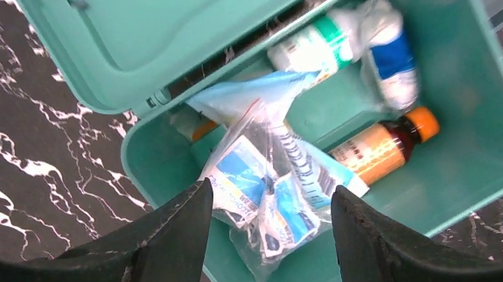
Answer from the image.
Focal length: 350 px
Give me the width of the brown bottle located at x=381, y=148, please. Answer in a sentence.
In reality, the brown bottle located at x=381, y=148 is 4 centimeters wide.
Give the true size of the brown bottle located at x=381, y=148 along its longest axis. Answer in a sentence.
The estimated length of the brown bottle located at x=381, y=148 is 9 centimeters.
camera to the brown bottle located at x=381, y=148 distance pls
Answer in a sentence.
The range from the camera to the brown bottle located at x=381, y=148 is 28 centimeters.
